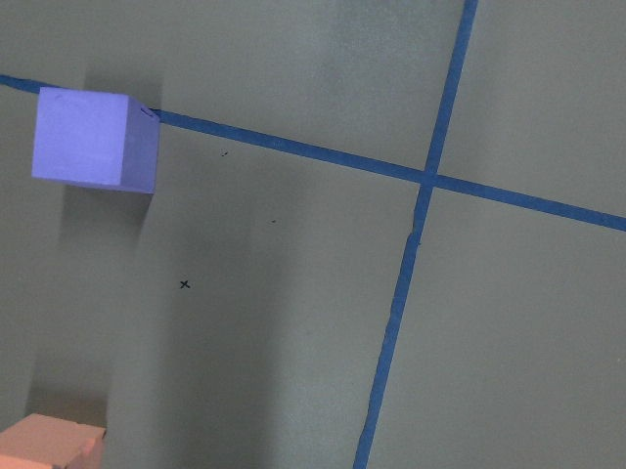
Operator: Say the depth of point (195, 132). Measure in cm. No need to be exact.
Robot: ~35 centimeters
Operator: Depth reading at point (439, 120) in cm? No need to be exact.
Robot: ~35 centimeters
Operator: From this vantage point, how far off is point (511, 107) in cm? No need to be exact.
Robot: ~35 centimeters
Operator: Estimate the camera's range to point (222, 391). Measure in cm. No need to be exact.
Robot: ~35 centimeters
